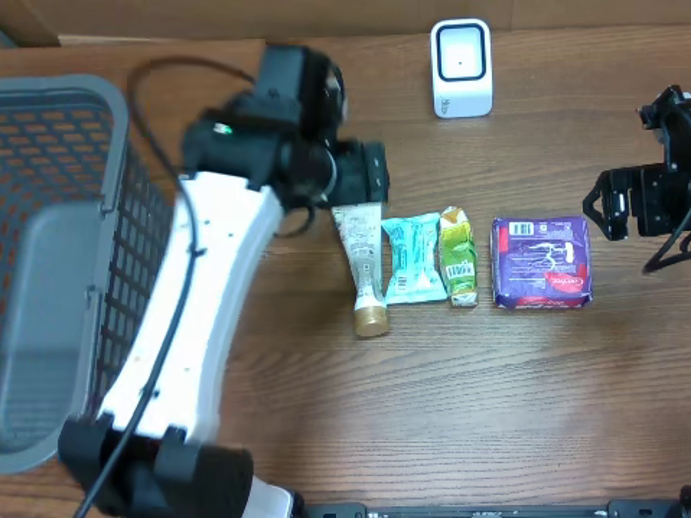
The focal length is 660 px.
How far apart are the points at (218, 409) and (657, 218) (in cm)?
41.2
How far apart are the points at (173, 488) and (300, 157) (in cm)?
24.6
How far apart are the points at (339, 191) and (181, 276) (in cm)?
23.7
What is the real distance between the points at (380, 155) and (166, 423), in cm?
35.2
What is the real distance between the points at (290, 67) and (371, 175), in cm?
16.1
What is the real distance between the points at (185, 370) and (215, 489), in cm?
8.1
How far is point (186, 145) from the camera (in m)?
0.473
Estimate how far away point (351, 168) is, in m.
0.647
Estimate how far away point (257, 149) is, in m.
0.470
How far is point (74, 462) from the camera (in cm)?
40.5
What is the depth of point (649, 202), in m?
0.604
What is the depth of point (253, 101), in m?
0.533
